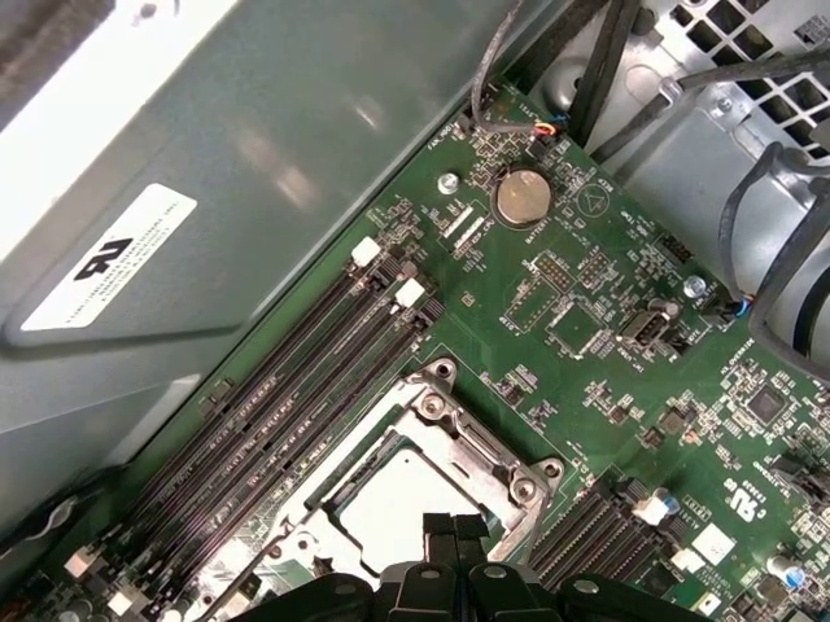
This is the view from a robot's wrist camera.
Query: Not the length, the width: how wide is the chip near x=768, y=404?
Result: 12 mm
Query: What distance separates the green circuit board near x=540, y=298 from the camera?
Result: 193 mm
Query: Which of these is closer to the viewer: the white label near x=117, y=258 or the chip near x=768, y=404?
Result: The white label
